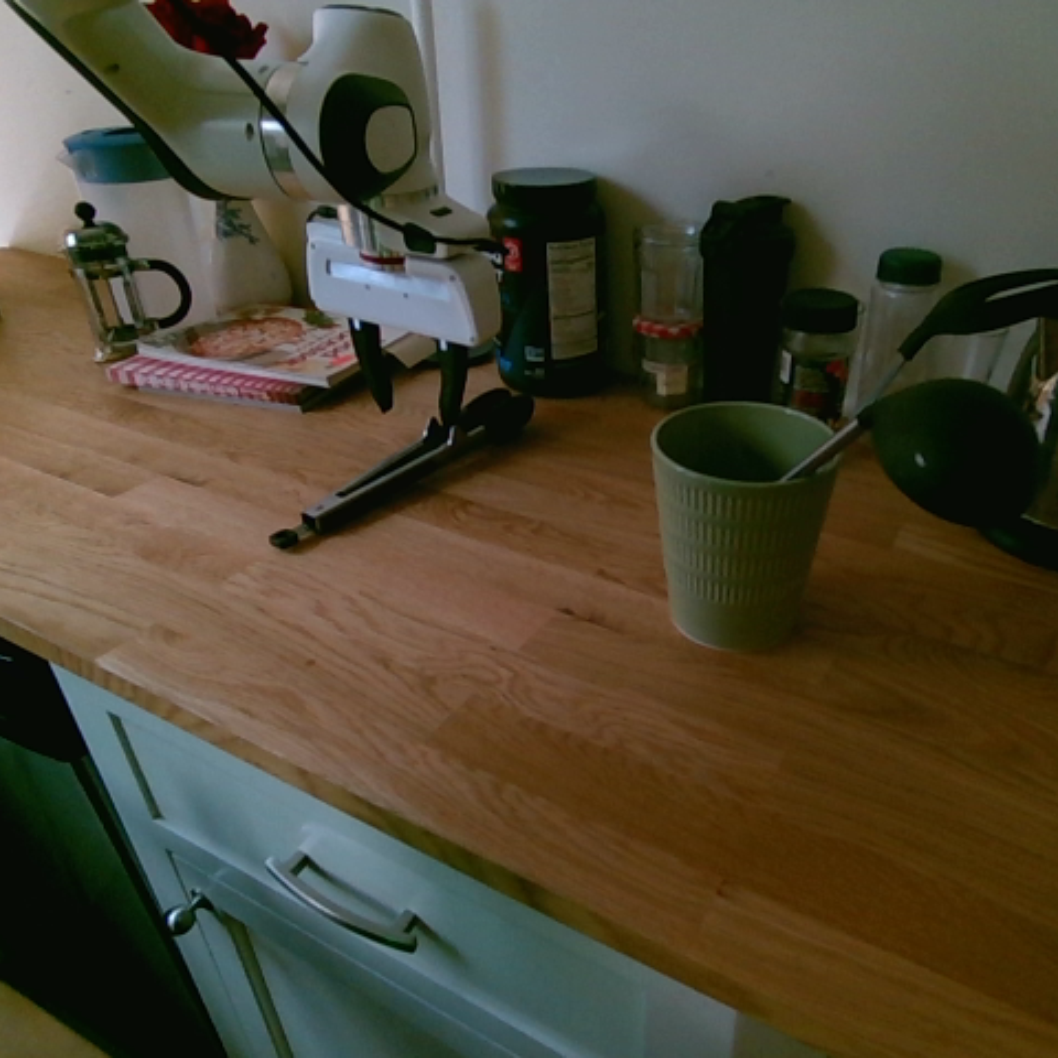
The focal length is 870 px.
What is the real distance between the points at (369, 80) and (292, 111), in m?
0.060
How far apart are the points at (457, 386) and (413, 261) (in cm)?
12.4
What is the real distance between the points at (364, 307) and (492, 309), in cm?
13.2
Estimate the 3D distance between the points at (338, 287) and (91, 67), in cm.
27.4
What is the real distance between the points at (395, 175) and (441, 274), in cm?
9.7
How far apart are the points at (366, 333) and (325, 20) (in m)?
0.264
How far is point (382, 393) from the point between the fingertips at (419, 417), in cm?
4.5
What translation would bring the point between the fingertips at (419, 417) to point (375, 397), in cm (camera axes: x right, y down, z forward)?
-4.4, -2.0, 0.0
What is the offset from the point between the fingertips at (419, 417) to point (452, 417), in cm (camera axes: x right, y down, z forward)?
4.0, 0.4, -3.3
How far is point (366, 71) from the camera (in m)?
0.617
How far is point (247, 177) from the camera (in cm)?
62.3
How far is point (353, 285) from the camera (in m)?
0.786
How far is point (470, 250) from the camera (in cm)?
72.3
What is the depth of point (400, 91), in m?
0.640
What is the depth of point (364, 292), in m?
0.783
